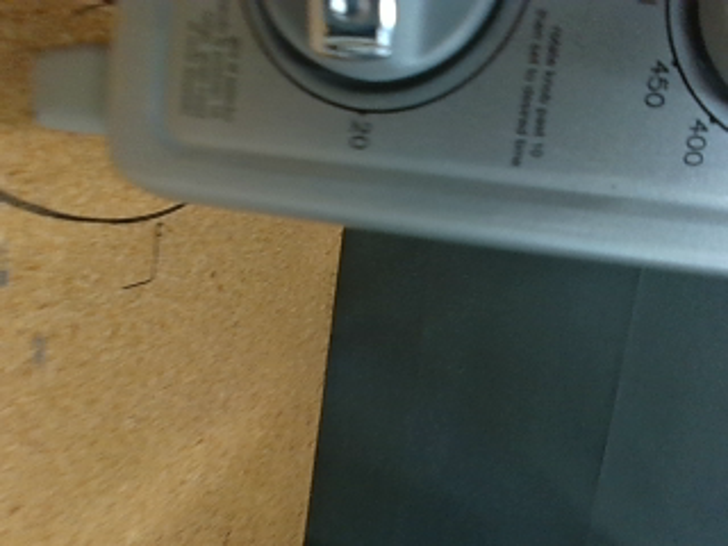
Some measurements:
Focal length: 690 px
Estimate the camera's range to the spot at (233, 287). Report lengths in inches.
13.2 inches
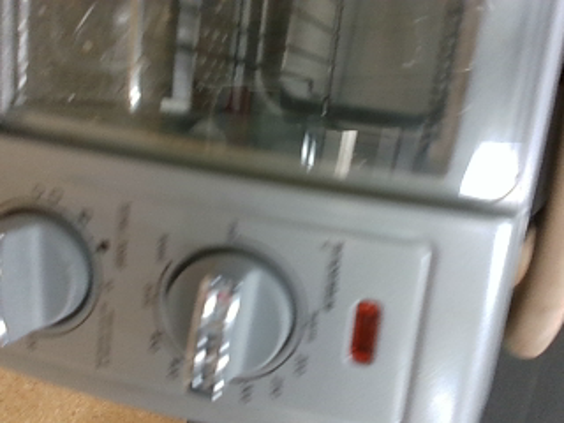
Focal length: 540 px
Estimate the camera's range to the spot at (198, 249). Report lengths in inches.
6.0 inches
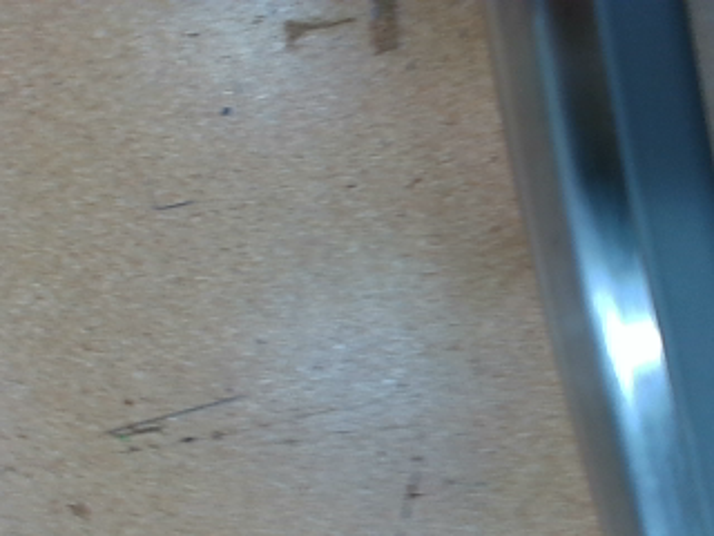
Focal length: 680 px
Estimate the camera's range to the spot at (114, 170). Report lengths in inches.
11.3 inches
